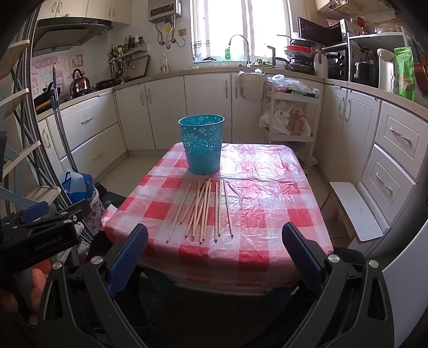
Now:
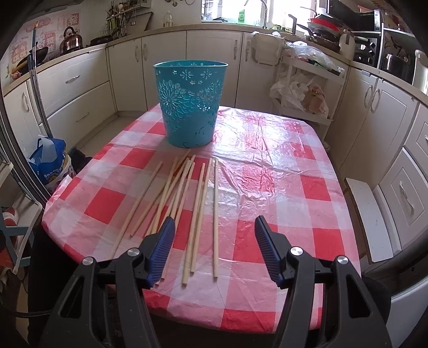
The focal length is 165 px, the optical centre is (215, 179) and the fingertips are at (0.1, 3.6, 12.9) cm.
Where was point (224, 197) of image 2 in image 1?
[231, 199]
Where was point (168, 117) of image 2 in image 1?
[191, 156]
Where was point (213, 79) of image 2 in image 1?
[217, 130]
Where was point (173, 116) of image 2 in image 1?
[195, 155]
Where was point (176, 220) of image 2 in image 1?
[206, 212]
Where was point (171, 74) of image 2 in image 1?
[192, 130]
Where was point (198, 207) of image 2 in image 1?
[218, 204]
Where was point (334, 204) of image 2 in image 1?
[303, 195]
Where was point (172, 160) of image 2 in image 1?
[197, 182]
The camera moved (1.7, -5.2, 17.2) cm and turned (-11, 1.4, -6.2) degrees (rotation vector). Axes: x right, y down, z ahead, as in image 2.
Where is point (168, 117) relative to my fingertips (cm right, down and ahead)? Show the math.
Match in image 1: (191, 156)
Lens distortion: too large to triangulate
Depth by eye ≈ 27.3 cm
Right of the camera ≈ -8.4 cm
Down from the camera ≈ -11.1 cm
From the fingertips = (right, down, depth) - fingertips = (-8.4, -11.1, 27.3) - (0.1, 3.6, 12.9) = (-8.5, -14.7, 14.4) cm
Between the fingers? no
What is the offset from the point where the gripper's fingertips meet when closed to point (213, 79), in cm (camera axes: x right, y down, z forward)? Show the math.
Match in image 1: (217, 130)
Lens distortion: too large to triangulate
Depth by eye ≈ 22.6 cm
Right of the camera ≈ -0.2 cm
Down from the camera ≈ -15.8 cm
From the fingertips = (right, down, depth) - fingertips = (-0.2, -15.8, 22.6) - (0.1, 3.6, 12.9) = (-0.3, -19.4, 9.7) cm
Between the fingers? no
